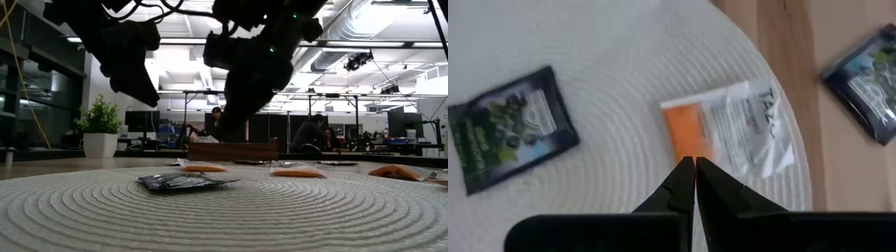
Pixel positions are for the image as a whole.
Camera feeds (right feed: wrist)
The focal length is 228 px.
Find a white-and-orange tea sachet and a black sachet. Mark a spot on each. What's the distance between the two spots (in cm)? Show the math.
White-and-orange tea sachet: at (729, 129), depth ≈ 15.6 cm
Black sachet: at (508, 136), depth ≈ 14.8 cm
Difference in the image plane ≈ 14.7 cm
Depth difference = 15.6 − 14.8 = 0.8 cm
Distance = √(difference in the image plane² + depth difference²) = √(14.7² + 0.8²) = 14.7 cm
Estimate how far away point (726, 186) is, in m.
0.073
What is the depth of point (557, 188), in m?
0.147
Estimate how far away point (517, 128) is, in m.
0.149
